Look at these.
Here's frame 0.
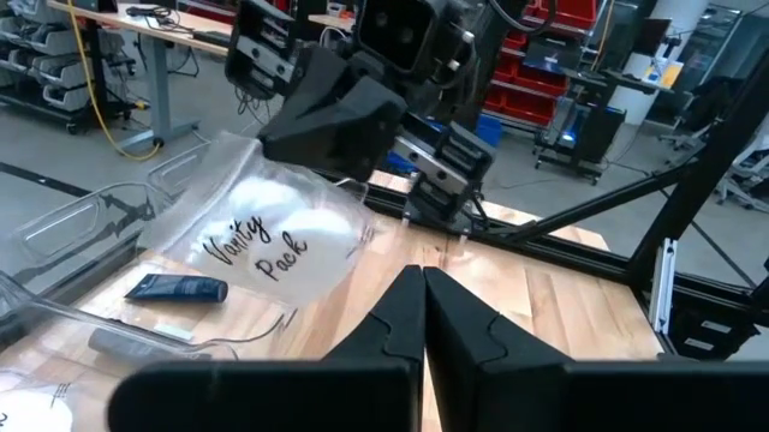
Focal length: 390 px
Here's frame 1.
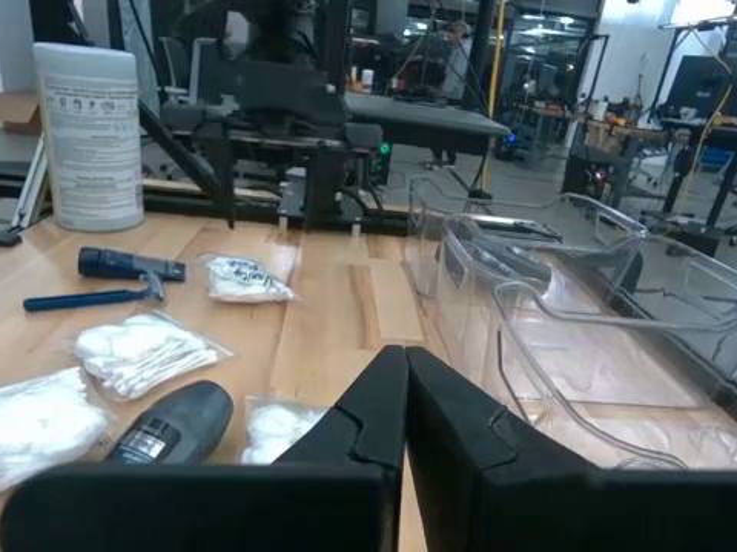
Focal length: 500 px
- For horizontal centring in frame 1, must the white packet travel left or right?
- right
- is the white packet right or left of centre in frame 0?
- left
